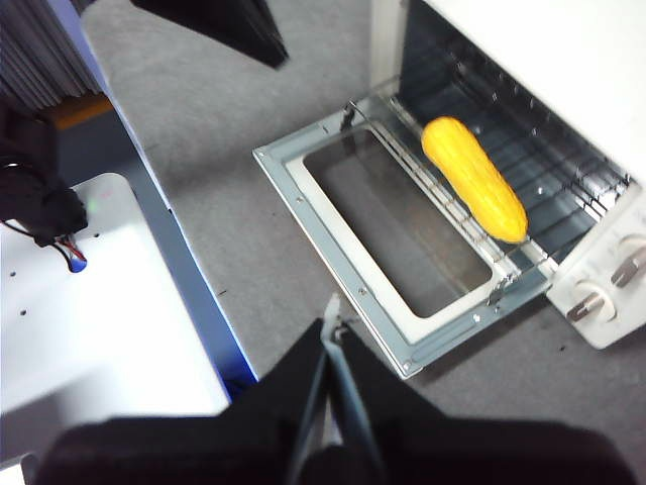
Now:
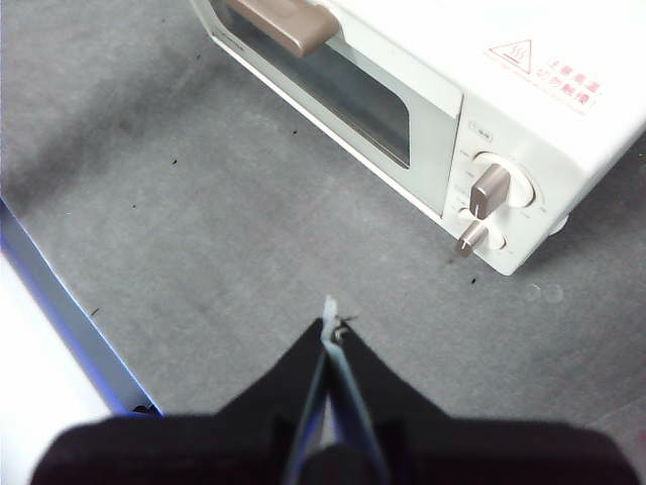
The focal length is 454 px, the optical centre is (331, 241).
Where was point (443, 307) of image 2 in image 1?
[532, 365]
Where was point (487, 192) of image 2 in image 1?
[638, 265]
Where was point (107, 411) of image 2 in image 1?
[217, 380]
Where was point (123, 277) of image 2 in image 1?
[253, 269]
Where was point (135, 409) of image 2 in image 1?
[240, 385]
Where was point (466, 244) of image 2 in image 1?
[585, 308]
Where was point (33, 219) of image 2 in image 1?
[183, 203]
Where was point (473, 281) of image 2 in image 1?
[562, 349]
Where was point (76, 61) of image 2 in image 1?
[244, 87]
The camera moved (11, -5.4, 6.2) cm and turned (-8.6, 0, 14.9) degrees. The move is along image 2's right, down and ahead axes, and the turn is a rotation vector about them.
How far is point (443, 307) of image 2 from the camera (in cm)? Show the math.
Same point in image 1: (532, 365)
Lens distortion: small
Without the rotation = (532, 365) rotated by (8.6, 0, -14.9) degrees = (544, 241)
Parallax in x = 544 - 443 = 101 px
Pixels from centre = 544 - 331 = 213 px
Depth = (focal length * move right - pixels from centre * move ahead) / parallax = (454 * 11 - 213 * 6.2) / 101 = (4994 - 1320.6) / 101 = 3673.4 / 101 = 36.4 cm
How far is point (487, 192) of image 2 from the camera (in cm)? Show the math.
Same point in image 1: (638, 265)
Lens distortion: small
Without the rotation = (638, 265) rotated by (8.6, 0, -14.9) degrees = (630, 116)
Parallax in x = 630 - 487 = 143 px
Pixels from centre = 630 - 331 = 299 px
Depth = (focal length * move right - pixels from centre * move ahead) / parallax = (454 * 11 - 299 * 6.2) / 143 = (4994 - 1853.8) / 143 = 3140.2 / 143 = 22.0 cm
